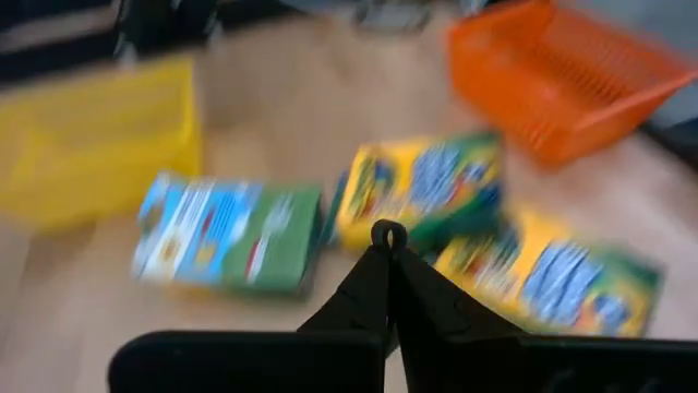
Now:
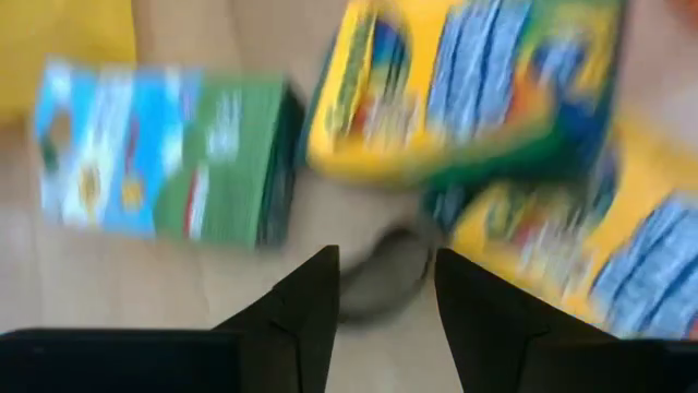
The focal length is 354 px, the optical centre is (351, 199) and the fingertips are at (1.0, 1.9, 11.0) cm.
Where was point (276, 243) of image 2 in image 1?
[303, 294]
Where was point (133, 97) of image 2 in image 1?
[211, 195]
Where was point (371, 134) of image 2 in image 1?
[375, 215]
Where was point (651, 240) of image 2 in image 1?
[546, 265]
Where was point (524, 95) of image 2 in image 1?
[459, 187]
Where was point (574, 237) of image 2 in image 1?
[503, 267]
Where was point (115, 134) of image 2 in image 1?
[194, 218]
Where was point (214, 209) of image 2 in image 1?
[270, 260]
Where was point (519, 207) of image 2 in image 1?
[471, 253]
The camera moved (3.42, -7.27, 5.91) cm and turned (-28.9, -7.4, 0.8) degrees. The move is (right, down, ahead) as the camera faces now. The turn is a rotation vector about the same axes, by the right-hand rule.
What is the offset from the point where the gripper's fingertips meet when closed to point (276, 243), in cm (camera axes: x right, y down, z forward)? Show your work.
Match in image 1: (303, 294)
Lens distortion: small
Corrected for the turn = (303, 294) rotated by (28.9, 7.4, -0.8) degrees = (350, 112)
Shift in y = 112 − 243 = -131 px
Pixels from centre = 112 − 199 = -87 px
Depth = (focal length × move down − pixels from centre × move ahead) ÷ shift = (354 × (-7.27) − (-87) × 5.91) ÷ (-131) = (-2573.58 − (-514.17)) ÷ (-131) = -2059.41 ÷ (-131) = 15.7 cm
Right of the camera = (x − centre x) × depth ÷ focal length = (276 − 351) × 15.7 ÷ 354 = -3.3 cm
Down from the camera = (y − centre y) × depth ÷ focal length = (243 − 199) × 15.7 ÷ 354 = 2.0 cm
From the fingertips = (right, down, depth) − fingertips = (-3.3, 2.0, 15.7) − (1.0, 1.9, 11.0) = (-4.3, 0.1, 4.7) cm
Between the fingers? no
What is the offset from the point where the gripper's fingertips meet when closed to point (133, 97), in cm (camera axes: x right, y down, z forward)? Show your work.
Match in image 1: (211, 195)
Lens distortion: small
Corrected for the turn = (211, 195) rotated by (28.9, 7.4, -0.8) degrees = (245, 5)
Shift in x = 245 − 133 = 112 px
Pixels from centre = 245 − 351 = -106 px
Depth = (focal length × move right − pixels from centre × move ahead) ÷ shift = (354 × 3.42 − (-106) × 5.91) ÷ 112 = (1210.68 − (-626.46)) ÷ 112 = 1837.14 ÷ 112 = 16.4 cm
Right of the camera = (x − centre x) × depth ÷ focal length = (133 − 351) × 16.4 ÷ 354 = -10.1 cm
Down from the camera = (y − centre y) × depth ÷ focal length = (97 − 199) × 16.4 ÷ 354 = -4.7 cm
From the fingertips = (right, down, depth) − fingertips = (-10.1, -4.7, 16.4) − (1.0, 1.9, 11.0) = (-11.1, -6.6, 5.4) cm
Between the fingers? no
